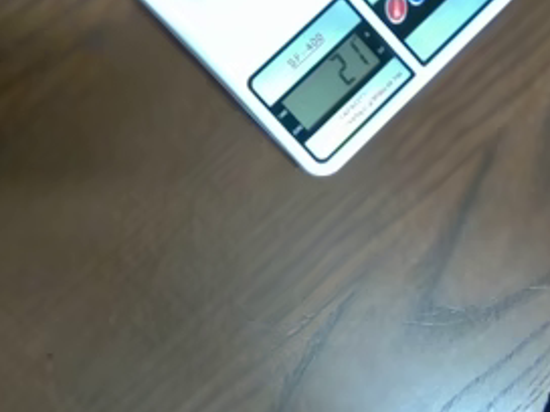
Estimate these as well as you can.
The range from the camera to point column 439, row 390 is 34 centimetres.
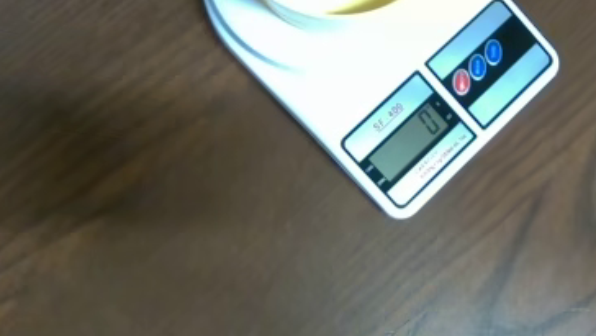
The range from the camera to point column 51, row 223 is 34 centimetres.
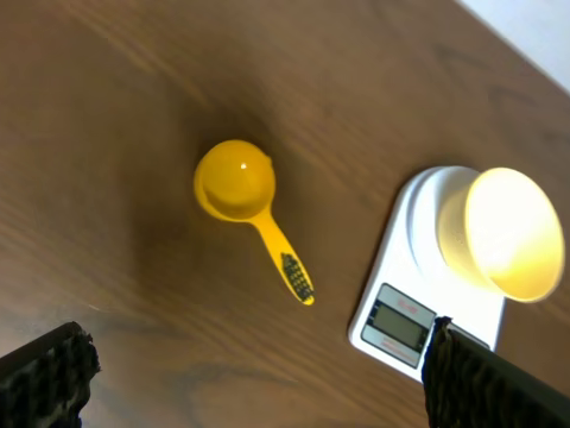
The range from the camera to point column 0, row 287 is 25 centimetres.
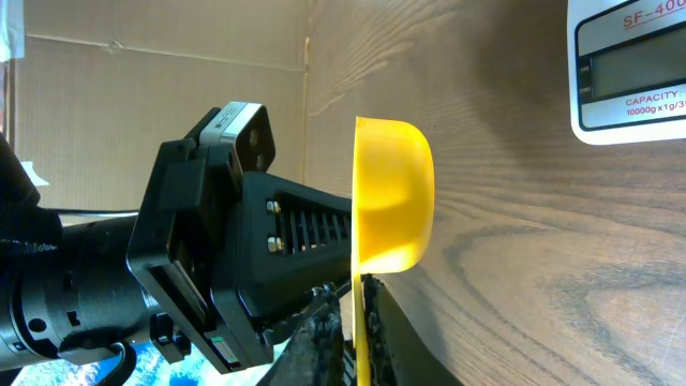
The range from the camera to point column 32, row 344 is 13 centimetres.
